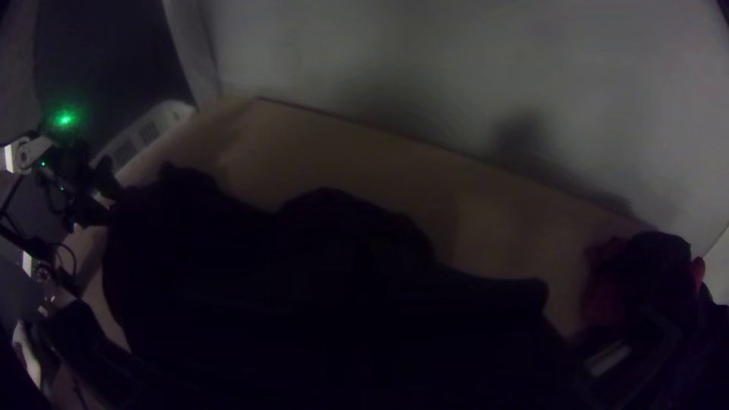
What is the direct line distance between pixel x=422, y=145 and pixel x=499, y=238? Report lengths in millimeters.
roughly 205 mm
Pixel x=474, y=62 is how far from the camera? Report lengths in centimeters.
40.7 cm.
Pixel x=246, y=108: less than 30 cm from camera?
nope
